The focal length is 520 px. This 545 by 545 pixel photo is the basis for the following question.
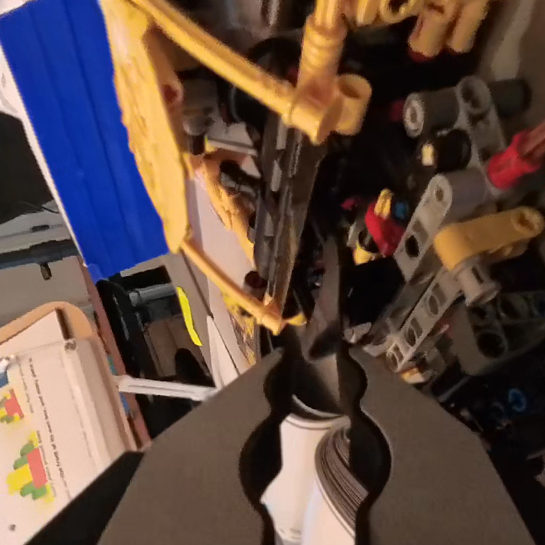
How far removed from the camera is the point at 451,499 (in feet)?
0.247

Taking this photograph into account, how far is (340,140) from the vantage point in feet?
0.395

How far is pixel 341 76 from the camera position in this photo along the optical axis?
11.5 centimetres

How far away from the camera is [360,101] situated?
11.3 cm

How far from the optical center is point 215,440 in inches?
3.68

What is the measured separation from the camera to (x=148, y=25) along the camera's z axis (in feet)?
0.433

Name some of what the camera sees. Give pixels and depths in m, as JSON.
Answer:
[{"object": "lego car", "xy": [308, 12], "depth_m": 0.115}, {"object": "blue bin", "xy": [78, 133], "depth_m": 0.518}]

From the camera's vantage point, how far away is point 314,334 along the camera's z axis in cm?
13.7

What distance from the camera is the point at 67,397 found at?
19.06 inches
